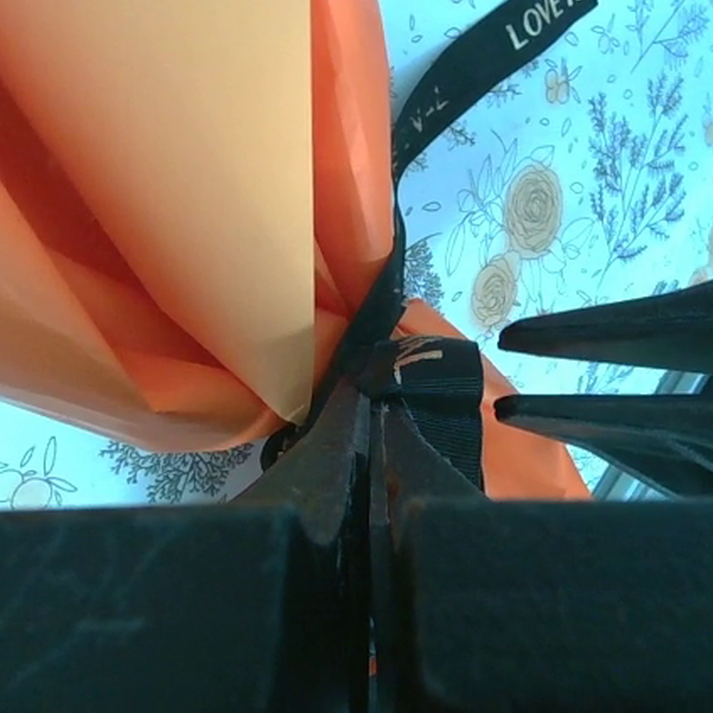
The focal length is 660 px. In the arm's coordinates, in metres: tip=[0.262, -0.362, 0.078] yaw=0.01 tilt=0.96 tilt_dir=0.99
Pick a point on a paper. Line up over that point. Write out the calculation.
Paper: pixel (83, 155)
Going straight down, the gripper lands at: (370, 392)
Offset right in the picture ≈ -0.060 m
Offset up in the picture ≈ 0.050 m
Picture right, in the arm's axes = (cos(yaw), sin(yaw)) = (cos(0.01), sin(0.01)) = (1.000, 0.010)
Picture up, in the arm's axes = (-sin(yaw), cos(yaw)) = (-0.010, 1.000)
Move = offset right · picture right + offset up · picture up = -0.060 · (1.000, 0.010) + 0.050 · (-0.010, 1.000) = (-0.060, 0.049) m
Goal = tip + move = (0.262, -0.362) + (-0.060, 0.049) = (0.202, -0.313) m
Distance to move = √((-0.060)² + 0.049²) = 0.077 m
Lined up already (within 0.02 m)? 0.077 ≥ 0.02, so no
